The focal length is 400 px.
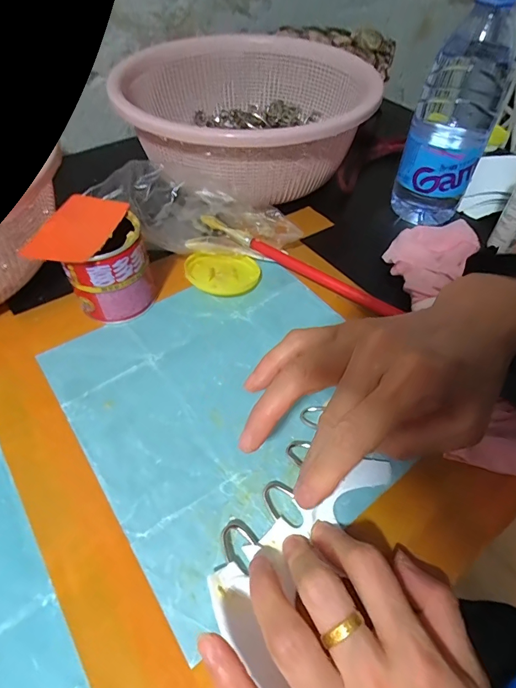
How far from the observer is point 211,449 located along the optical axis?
0.889 ft

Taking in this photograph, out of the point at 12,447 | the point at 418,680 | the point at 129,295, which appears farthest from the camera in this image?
the point at 129,295

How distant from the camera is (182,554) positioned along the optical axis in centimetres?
23.0

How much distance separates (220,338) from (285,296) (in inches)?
2.87

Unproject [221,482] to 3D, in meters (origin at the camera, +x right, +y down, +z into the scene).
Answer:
(-0.023, 0.088, 0.256)

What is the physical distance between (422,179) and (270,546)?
1.178ft

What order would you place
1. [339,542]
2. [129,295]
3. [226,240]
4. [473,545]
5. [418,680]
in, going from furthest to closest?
[226,240], [129,295], [473,545], [339,542], [418,680]

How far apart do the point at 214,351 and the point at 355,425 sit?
6.27 inches

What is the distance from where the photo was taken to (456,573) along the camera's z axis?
0.737ft

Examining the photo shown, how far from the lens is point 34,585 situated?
219mm

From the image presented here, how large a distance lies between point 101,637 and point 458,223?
0.43 meters

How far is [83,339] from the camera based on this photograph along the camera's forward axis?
0.33 metres

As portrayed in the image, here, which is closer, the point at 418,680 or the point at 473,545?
the point at 418,680

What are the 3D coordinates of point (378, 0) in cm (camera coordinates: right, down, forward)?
(19.4, -55.3, 65.2)

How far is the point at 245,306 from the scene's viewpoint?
1.162 feet

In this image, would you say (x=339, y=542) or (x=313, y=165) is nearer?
(x=339, y=542)

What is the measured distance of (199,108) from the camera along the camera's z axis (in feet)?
1.79

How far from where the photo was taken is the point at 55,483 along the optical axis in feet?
0.83

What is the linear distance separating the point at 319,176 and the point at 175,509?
1.130 feet

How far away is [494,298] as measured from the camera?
232 millimetres

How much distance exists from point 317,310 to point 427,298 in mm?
90

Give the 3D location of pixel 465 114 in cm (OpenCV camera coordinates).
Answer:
(19.6, -21.6, 38.2)

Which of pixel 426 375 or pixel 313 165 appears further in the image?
pixel 313 165
